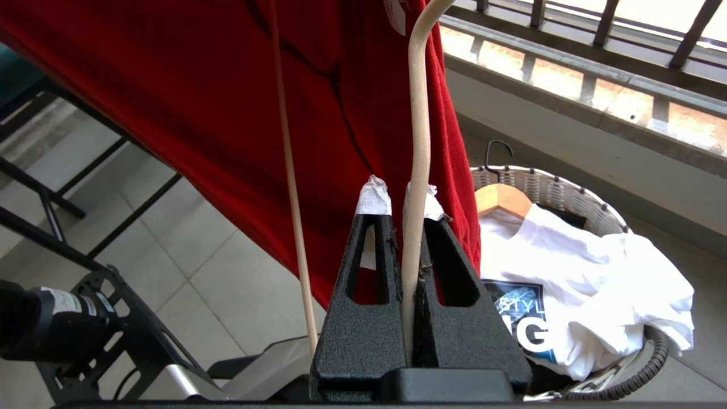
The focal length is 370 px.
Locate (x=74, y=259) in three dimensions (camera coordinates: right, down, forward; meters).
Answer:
(-0.825, 0.153, 1.032)

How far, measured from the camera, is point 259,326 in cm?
97.2

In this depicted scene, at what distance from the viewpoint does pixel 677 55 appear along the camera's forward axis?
1.985 feet

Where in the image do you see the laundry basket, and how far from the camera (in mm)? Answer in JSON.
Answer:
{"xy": [545, 188], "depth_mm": 598}

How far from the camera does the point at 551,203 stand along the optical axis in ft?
1.995

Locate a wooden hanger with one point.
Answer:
[499,199]

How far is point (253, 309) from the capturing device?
99.9cm

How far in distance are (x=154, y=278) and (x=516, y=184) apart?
1081mm

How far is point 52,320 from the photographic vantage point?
17.22 inches

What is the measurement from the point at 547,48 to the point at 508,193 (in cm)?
37.9

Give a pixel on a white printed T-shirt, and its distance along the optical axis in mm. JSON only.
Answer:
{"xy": [591, 267], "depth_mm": 488}

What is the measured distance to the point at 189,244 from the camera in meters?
1.163

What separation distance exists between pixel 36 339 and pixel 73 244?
110.2 centimetres

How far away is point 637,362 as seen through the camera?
1.437 ft

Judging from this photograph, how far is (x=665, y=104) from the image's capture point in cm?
65.5

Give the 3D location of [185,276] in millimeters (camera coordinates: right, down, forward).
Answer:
(-548, 215, 1113)

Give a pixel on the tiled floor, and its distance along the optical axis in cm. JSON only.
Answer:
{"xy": [188, 255], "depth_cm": 114.5}

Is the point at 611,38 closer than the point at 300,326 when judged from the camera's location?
Yes

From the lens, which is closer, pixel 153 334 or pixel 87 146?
pixel 153 334

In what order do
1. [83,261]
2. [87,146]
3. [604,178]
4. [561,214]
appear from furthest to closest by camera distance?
[87,146] > [83,261] > [604,178] > [561,214]

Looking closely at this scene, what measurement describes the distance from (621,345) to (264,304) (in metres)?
0.816
